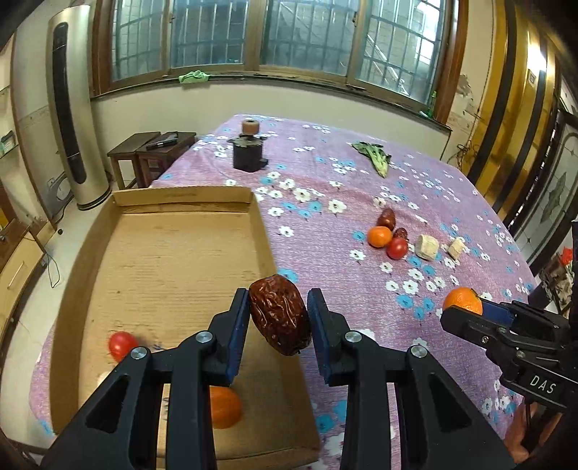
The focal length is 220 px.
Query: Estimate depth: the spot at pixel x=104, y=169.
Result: 156 centimeters.
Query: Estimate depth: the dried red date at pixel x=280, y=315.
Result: 10 centimeters.
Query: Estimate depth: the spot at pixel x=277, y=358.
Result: 18 centimeters.
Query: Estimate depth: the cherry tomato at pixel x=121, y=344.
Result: 12 centimeters.
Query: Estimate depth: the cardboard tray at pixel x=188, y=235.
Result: 26 centimeters.
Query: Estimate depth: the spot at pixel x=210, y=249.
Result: 25 centimeters.
